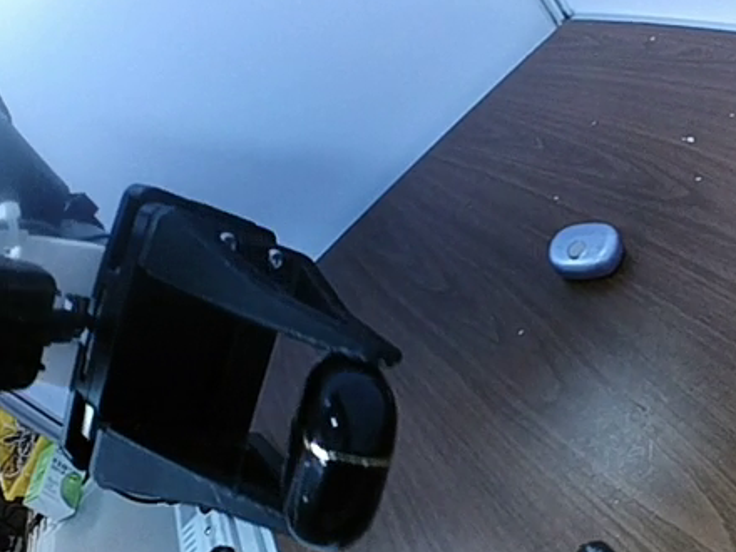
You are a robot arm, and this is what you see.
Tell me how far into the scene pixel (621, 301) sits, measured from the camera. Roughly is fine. 397 mm
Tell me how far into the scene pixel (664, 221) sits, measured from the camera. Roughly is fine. 414 mm
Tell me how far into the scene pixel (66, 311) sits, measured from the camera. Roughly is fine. 166 mm
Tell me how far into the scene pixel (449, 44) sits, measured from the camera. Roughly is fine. 779 mm
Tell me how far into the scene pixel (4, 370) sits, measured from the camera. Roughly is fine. 131 mm
